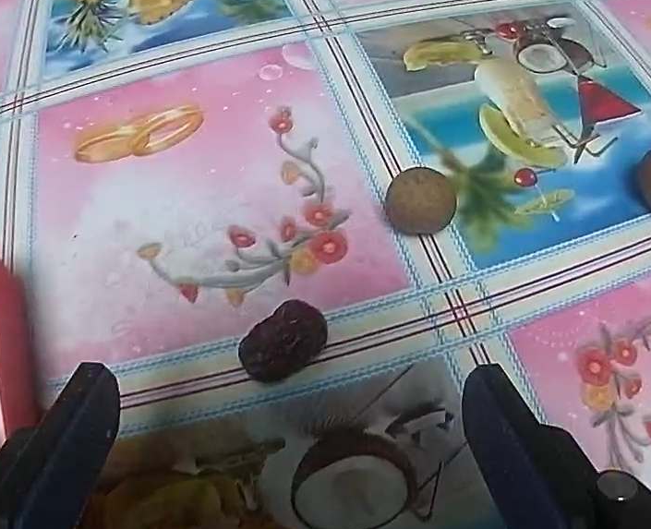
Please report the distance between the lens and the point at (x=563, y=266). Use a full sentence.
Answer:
In this image, the depth of the point at (x=563, y=266) is roughly 182 millimeters.
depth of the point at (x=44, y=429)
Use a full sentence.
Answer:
The camera sees the point at (x=44, y=429) at a depth of 87 millimeters.
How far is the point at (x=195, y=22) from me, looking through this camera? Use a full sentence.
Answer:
The camera sees the point at (x=195, y=22) at a depth of 250 millimeters.
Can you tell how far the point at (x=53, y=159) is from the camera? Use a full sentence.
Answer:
The z-distance from the camera to the point at (x=53, y=159) is 209 millimeters.
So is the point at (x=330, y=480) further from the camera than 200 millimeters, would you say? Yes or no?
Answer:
No
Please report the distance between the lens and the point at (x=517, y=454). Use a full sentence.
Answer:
Judging by eye, the point at (x=517, y=454) is 89 millimeters from the camera.
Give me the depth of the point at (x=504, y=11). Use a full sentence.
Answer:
The z-distance from the camera to the point at (x=504, y=11) is 253 millimeters.
